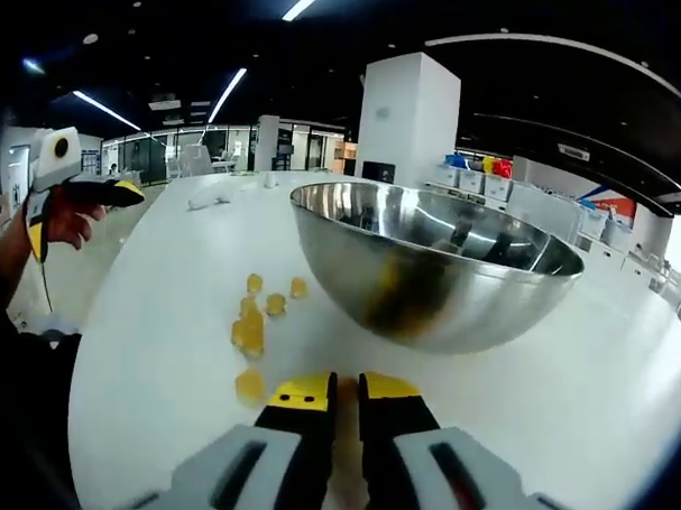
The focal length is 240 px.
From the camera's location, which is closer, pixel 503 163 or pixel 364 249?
pixel 364 249

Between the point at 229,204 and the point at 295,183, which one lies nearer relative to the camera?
the point at 229,204

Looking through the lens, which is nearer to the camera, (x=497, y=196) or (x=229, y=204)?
(x=229, y=204)

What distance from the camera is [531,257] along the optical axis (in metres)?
0.131

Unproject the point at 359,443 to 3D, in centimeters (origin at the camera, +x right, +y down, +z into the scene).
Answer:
(0.8, 8.8, 8.5)

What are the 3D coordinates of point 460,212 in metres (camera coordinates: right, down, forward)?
(0.109, -0.040, 0.194)

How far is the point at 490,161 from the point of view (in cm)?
192.7

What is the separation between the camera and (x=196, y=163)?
5.796 ft

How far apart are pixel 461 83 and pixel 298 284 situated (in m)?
4.602

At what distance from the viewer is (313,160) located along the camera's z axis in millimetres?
6150

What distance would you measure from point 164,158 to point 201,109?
177.9cm

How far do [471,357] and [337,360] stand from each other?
96mm

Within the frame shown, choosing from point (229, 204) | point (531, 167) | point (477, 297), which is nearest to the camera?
point (477, 297)

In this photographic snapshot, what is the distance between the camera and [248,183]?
0.913m

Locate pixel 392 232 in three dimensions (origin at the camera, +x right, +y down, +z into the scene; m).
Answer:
(0.046, -0.020, 0.207)

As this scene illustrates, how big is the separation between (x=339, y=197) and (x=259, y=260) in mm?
122

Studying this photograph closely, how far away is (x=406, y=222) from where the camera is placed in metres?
0.209

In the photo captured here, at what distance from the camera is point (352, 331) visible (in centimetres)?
16.3

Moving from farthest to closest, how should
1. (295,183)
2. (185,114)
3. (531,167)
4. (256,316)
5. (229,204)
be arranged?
(531,167) > (185,114) > (295,183) > (229,204) > (256,316)

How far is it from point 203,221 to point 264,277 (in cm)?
25.4

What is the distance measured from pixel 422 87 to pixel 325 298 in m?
3.195

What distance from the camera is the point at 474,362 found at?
0.439 feet

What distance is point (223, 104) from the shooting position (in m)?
4.785
